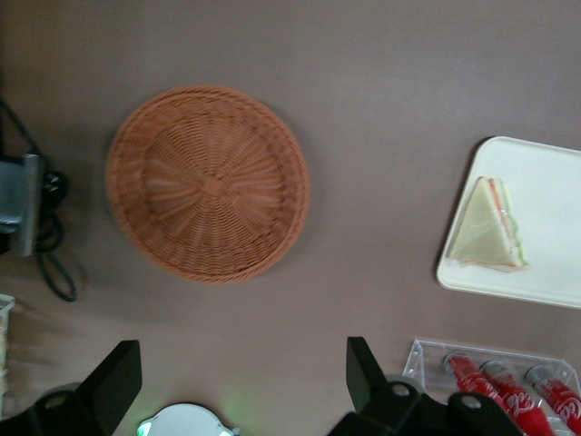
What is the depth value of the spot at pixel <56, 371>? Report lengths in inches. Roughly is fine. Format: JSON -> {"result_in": 26}
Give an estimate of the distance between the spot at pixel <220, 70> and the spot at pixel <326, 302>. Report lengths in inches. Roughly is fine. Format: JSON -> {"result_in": 16}
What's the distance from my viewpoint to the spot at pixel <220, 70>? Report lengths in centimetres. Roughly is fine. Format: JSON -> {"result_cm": 51}
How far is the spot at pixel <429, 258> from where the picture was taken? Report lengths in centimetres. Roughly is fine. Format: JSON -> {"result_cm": 61}
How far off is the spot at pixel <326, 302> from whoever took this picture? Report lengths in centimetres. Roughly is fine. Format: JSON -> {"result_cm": 63}
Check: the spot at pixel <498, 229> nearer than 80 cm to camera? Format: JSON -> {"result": true}
